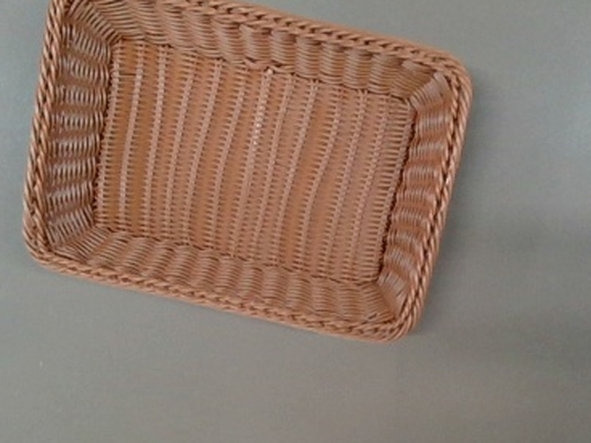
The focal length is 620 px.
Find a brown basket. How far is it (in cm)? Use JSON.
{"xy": [240, 158], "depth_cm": 56.2}
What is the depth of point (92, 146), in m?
0.554
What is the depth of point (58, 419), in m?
0.606
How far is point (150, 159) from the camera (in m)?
0.562
